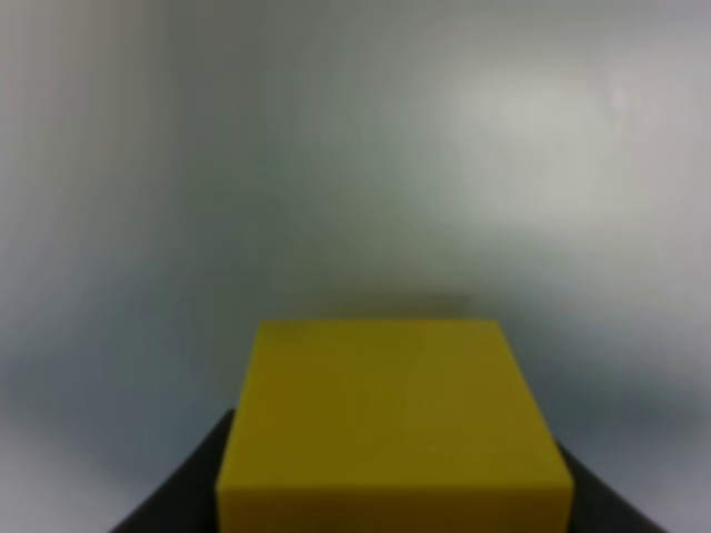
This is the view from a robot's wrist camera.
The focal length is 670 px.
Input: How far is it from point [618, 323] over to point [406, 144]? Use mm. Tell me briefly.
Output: It's about 51 millimeters.
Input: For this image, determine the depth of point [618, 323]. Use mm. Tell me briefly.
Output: It's 124 millimeters away.
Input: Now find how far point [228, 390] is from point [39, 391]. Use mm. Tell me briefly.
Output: roughly 39 millimeters
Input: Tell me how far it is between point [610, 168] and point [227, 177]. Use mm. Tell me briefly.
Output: roughly 66 millimeters
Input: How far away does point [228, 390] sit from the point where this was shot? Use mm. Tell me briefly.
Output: Point [228, 390] sits about 135 millimeters away.
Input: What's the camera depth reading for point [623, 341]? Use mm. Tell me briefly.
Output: I'd say 124 millimeters.
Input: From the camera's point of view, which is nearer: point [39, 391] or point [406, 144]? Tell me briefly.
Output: Should be point [406, 144].
